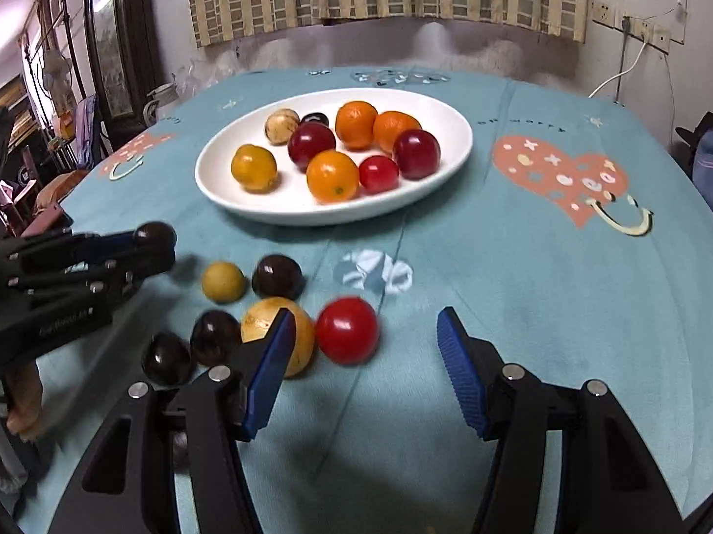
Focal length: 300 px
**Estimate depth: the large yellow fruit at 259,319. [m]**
approx. 0.13 m

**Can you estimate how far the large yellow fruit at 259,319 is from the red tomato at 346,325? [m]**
approx. 0.04 m

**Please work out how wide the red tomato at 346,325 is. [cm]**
approx. 3 cm

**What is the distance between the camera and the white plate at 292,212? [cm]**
approx. 17 cm

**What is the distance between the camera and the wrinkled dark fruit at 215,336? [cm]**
approx. 13 cm

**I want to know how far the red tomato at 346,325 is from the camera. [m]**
approx. 0.13 m

